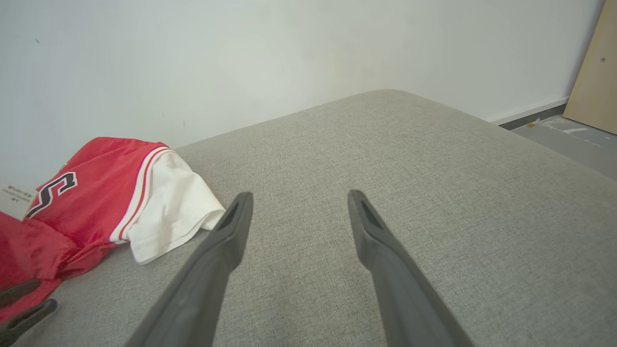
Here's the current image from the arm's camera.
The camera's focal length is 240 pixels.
Q1. Looking at this photo, what's the depth of the point at (302, 84)? Round it.
A1. 60 cm.

Q2. Which object lies further away from the lens, the point at (538, 325) or the point at (142, 212)?
A2. The point at (142, 212).

Q3. The garment at (96, 192) is how far from the camera? Round it.
A3. 23 cm.

Q4. what is distance of the point at (406, 299) to the camera
Round it.
A4. 7 cm.

